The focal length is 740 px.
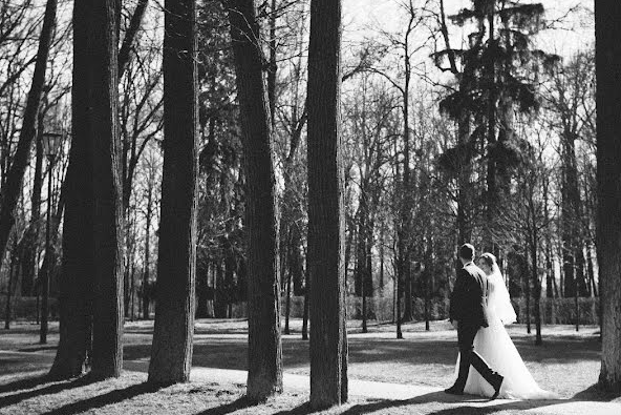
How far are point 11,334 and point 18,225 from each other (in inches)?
497

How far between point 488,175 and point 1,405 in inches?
972

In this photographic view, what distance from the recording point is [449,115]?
32.7 m

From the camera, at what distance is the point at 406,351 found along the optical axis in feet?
57.9

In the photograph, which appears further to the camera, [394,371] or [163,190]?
[394,371]

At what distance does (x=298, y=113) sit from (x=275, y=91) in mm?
2068

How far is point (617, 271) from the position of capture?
33.2ft

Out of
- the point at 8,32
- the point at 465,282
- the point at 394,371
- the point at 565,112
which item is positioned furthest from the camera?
the point at 565,112

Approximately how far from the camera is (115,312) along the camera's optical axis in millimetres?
10873

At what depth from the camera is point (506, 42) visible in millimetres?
32242

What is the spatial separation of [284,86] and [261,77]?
834 inches

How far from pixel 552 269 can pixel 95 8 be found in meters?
34.3

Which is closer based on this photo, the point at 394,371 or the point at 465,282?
the point at 465,282

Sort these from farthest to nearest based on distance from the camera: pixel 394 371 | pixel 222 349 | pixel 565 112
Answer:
1. pixel 565 112
2. pixel 222 349
3. pixel 394 371

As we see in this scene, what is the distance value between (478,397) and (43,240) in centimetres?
3052

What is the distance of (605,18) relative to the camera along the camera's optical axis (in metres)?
10.4

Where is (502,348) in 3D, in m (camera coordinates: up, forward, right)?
(-1.87, 9.78, 2.56)

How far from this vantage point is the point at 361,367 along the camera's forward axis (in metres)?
14.3

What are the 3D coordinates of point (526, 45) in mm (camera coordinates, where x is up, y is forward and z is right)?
(7128, 32168, 9513)

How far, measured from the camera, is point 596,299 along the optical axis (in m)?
36.0

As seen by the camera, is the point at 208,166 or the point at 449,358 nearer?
the point at 449,358

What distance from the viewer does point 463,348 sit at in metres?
9.77

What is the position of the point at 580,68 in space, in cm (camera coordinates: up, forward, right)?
(634, 3339, 1238)
